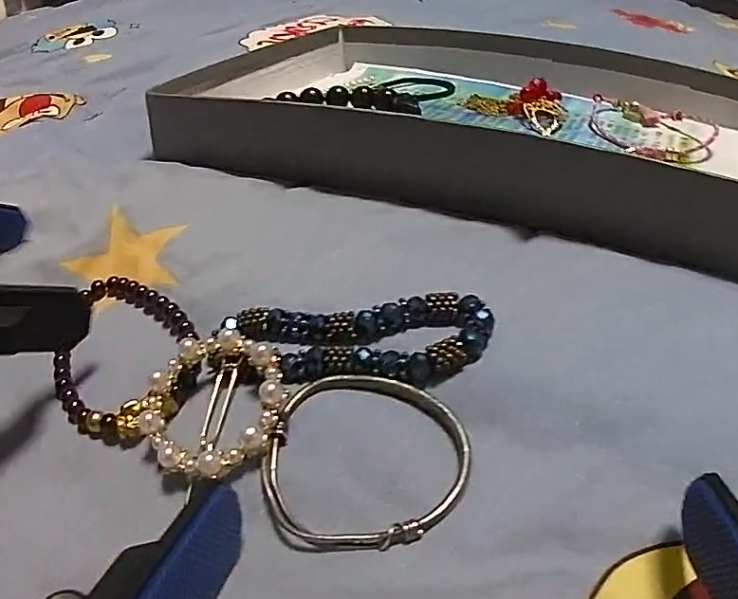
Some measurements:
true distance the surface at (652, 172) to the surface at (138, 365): 17.0cm.
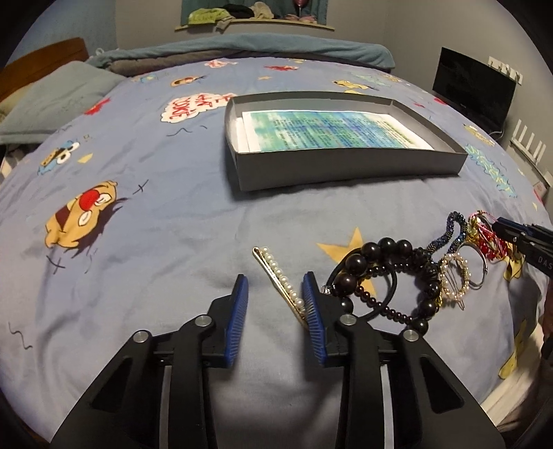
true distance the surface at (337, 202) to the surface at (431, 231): 9.1cm.
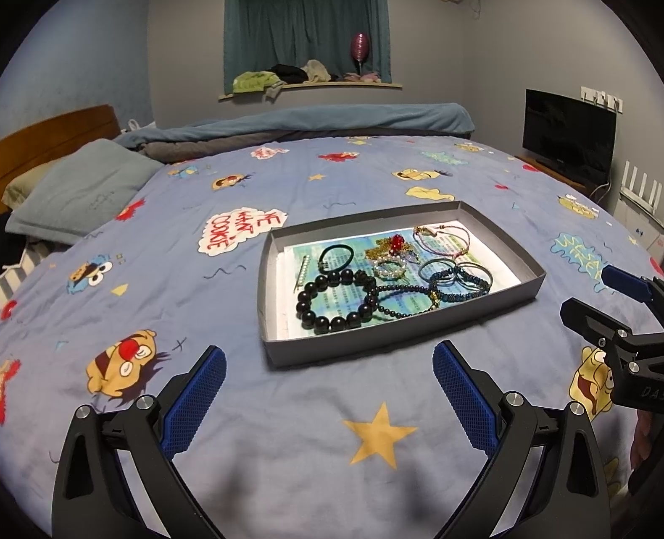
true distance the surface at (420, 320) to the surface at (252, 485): 18.0cm.
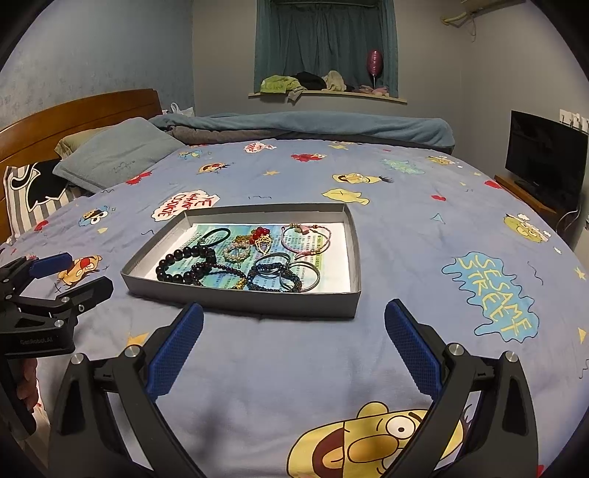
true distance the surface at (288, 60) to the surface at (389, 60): 121.9cm.
